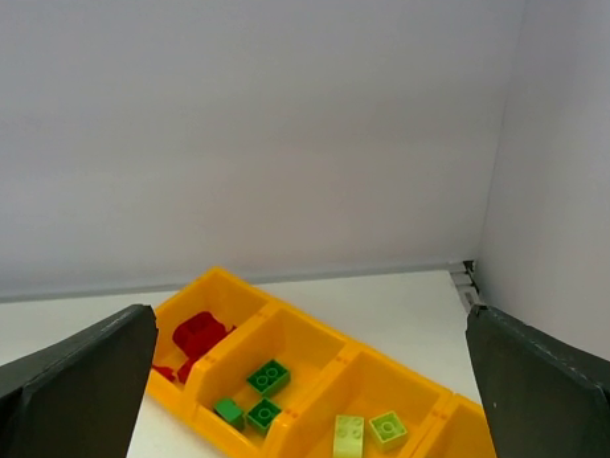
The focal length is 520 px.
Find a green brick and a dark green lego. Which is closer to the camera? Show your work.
Green brick: pixel (348, 433), depth: about 56.6 cm
Dark green lego: pixel (273, 376), depth: about 63.1 cm
Comparison: 56.6 < 63.1
Closer: green brick
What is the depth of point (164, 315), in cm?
66.4
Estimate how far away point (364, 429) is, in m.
0.588
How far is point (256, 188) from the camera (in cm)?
75.0
